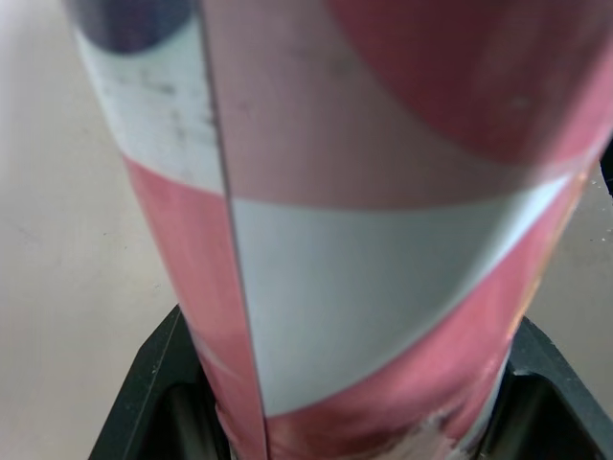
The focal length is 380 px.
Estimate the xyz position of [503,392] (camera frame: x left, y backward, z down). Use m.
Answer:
(-0.035, -0.065, 0.029)

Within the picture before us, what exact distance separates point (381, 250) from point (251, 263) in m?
0.019

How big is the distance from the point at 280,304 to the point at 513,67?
4.6 centimetres

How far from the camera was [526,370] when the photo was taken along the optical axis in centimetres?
6.3

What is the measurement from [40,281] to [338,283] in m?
0.111

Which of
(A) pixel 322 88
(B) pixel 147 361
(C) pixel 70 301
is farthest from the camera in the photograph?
(C) pixel 70 301

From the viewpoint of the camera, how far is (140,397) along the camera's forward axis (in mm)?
61

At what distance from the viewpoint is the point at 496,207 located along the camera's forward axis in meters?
0.058

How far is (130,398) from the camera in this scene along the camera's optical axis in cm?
6.1

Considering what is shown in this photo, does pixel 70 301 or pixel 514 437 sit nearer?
pixel 514 437

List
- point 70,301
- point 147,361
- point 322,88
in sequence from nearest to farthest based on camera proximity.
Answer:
point 322,88
point 147,361
point 70,301

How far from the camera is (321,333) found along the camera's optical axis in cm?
5.8

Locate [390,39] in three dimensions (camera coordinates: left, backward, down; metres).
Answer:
(-0.010, -0.045, -0.023)

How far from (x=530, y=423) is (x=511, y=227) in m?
0.033

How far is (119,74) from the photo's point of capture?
5.7cm

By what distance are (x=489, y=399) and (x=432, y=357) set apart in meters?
0.016

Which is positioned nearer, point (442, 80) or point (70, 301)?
point (442, 80)

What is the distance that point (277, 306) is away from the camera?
5.7 centimetres

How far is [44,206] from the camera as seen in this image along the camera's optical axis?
0.417 feet

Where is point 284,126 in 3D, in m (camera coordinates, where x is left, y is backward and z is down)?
(0.003, -0.048, -0.013)

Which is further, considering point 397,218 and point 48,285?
point 48,285

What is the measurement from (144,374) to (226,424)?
0.017m

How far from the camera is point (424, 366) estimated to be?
0.060 meters
